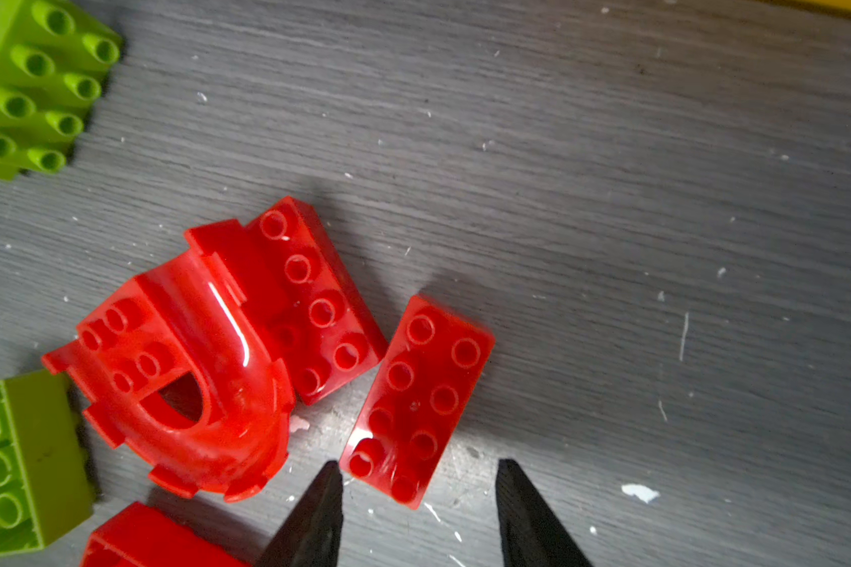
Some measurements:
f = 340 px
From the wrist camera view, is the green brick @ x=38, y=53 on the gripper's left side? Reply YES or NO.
YES.
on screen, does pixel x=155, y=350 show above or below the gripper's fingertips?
Above.
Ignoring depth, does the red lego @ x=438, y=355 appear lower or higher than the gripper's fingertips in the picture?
Higher.
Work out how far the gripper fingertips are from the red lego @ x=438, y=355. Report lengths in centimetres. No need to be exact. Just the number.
3
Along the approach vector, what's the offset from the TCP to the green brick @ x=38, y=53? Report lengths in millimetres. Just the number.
77
